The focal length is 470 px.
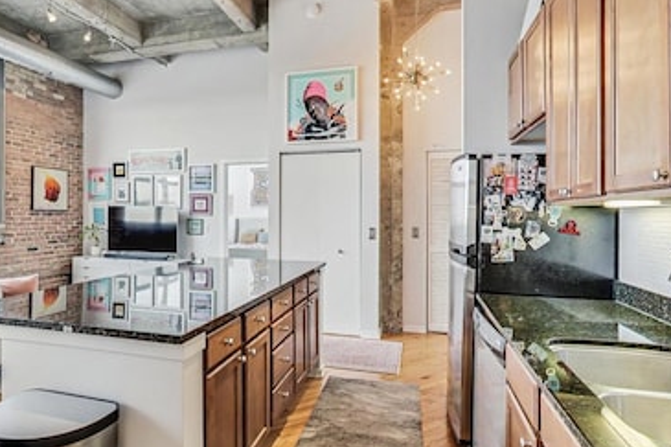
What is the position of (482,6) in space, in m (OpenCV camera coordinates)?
(0.91, -1.38, 3.06)

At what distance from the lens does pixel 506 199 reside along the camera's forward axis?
254 centimetres

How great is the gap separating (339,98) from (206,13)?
204 cm

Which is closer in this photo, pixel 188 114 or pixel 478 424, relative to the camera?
pixel 478 424

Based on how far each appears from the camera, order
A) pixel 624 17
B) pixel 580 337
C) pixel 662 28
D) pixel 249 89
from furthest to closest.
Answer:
pixel 249 89
pixel 580 337
pixel 624 17
pixel 662 28

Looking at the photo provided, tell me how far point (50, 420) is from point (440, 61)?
5.02 metres

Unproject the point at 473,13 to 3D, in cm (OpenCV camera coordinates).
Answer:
(85, -134, 306)

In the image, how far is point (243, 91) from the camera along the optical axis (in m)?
6.23

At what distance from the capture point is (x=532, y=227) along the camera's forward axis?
252 cm

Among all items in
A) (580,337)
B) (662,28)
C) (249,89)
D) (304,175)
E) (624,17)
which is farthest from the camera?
(249,89)

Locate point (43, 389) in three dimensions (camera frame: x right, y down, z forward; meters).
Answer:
(-1.12, 0.63, 1.68)

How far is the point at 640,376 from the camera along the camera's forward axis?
5.36 ft

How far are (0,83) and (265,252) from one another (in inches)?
161

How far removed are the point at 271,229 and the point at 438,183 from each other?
196cm

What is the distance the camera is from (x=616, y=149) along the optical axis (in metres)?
1.54

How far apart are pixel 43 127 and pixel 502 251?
6.36 meters

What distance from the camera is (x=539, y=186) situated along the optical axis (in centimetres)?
252

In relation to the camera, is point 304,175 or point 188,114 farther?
point 188,114

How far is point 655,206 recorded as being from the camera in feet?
7.14

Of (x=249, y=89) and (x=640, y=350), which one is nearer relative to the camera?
(x=640, y=350)

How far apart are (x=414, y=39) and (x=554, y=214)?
357cm

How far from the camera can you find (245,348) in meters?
2.10

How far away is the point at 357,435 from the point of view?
285 centimetres
